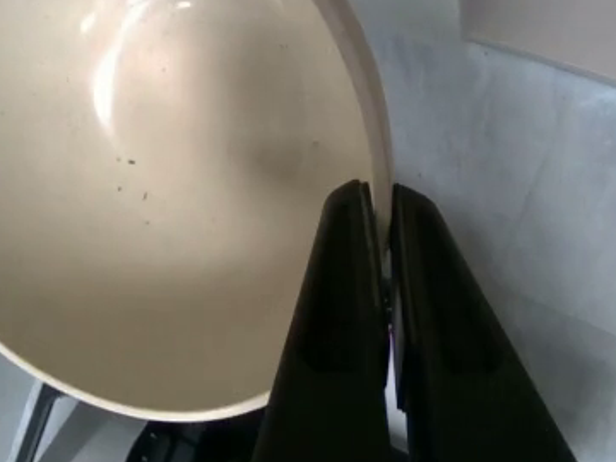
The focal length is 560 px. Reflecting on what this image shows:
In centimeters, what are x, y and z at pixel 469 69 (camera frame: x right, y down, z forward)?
(19.7, -19.8, 67.3)

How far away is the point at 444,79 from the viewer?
2.233 ft

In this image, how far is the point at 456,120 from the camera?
0.677 metres

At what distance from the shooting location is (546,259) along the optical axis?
25.55 inches

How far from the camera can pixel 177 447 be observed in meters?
0.560

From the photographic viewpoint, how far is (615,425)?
0.625 m

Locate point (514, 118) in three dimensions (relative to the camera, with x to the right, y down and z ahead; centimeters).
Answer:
(24.7, -13.5, 65.8)

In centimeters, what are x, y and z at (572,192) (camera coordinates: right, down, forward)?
(30.8, -4.5, 64.0)

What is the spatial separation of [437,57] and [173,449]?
0.531 meters

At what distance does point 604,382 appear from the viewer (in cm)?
62.8

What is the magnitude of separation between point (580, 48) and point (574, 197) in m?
0.195

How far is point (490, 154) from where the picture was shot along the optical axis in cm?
66.6

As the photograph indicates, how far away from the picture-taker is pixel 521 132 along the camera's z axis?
0.656 meters

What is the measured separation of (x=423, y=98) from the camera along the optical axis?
687mm
